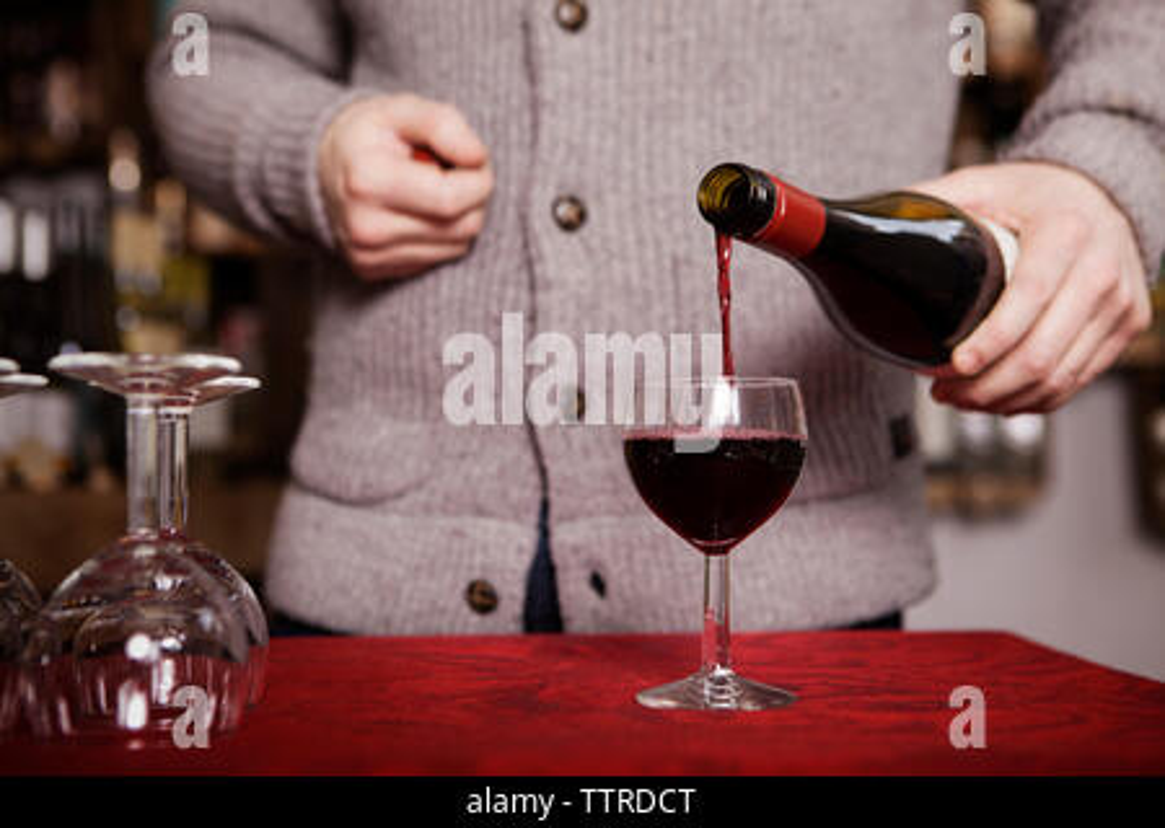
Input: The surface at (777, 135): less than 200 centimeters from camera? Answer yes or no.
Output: yes
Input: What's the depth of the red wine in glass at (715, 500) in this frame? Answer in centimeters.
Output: 83.9 centimeters
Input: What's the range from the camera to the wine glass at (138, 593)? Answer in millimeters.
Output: 752 millimeters
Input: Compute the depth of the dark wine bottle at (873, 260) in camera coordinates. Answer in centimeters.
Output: 92.8 centimeters
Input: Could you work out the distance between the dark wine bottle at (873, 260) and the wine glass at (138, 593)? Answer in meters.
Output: 0.394 meters
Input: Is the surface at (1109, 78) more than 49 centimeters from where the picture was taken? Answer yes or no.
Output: yes
